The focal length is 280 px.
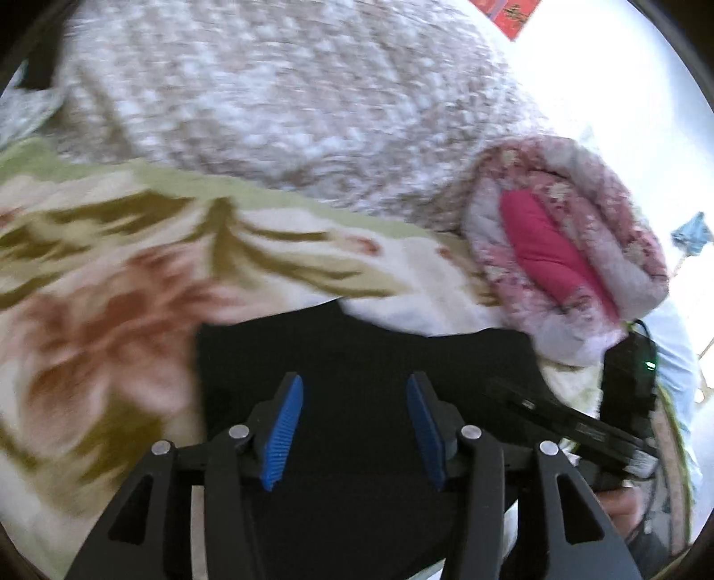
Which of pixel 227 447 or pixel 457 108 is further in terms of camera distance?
pixel 457 108

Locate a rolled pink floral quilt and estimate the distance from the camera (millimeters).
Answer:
(567,241), 391 millimeters

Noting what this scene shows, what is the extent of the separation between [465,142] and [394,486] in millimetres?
581

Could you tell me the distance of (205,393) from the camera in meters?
0.150

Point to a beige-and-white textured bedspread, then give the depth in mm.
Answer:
(290, 89), 318 mm

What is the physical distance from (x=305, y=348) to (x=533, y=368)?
30.9 cm

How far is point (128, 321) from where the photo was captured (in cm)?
15.0

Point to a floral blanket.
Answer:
[111, 277]

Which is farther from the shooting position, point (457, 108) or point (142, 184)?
point (457, 108)

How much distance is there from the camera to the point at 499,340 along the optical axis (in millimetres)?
325

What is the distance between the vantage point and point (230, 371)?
0.167 m

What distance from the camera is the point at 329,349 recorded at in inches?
8.59

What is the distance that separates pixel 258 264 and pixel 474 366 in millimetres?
261

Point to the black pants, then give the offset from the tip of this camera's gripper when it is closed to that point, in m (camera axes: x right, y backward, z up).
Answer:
(357, 357), offset (0.004, -0.095, -0.007)

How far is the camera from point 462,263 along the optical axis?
50.8 centimetres

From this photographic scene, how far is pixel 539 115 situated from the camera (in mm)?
436

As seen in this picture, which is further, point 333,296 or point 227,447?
point 333,296

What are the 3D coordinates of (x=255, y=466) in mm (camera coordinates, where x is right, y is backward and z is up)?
(-28, -65, -46)

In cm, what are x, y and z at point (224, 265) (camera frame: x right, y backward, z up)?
(-12.8, -25.1, 4.2)

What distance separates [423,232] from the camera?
1.615 ft

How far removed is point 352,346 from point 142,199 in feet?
0.954
